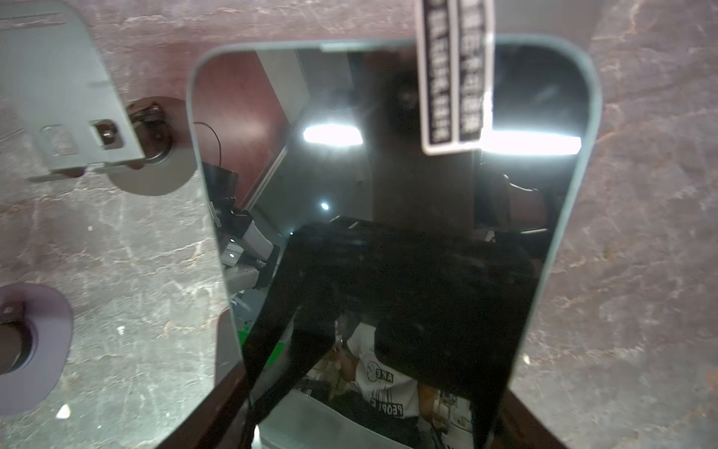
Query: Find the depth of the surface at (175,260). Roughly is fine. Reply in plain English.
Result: The camera sees the surface at (175,260) at a depth of 19 centimeters.
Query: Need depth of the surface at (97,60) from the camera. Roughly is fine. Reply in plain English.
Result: Relative to the camera, the surface at (97,60) sits at a depth of 14 centimeters.
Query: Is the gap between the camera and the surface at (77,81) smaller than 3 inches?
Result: nope
